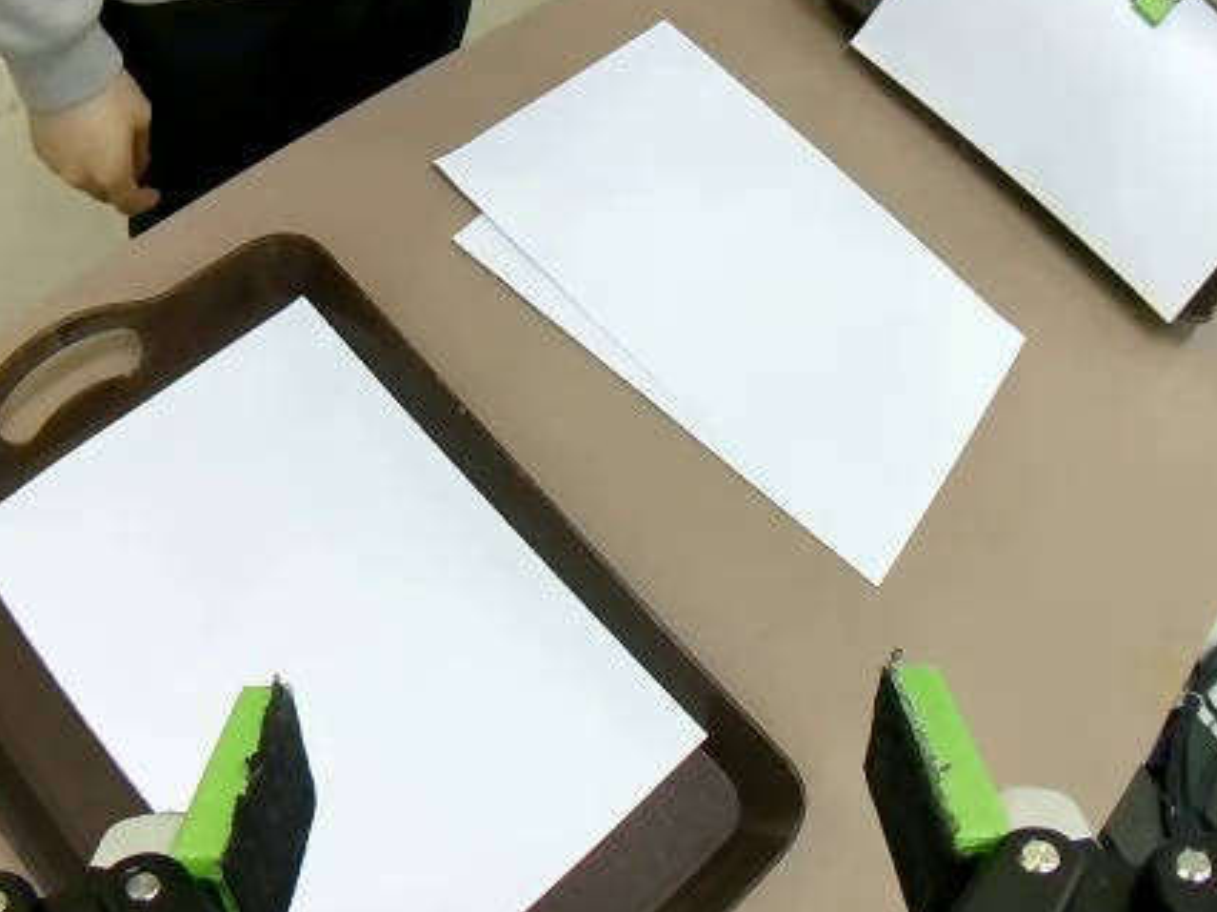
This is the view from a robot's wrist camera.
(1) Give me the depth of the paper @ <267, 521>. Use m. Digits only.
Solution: 0.466
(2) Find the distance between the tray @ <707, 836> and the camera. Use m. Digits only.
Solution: 0.440
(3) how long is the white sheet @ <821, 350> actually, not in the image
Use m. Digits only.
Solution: 0.326
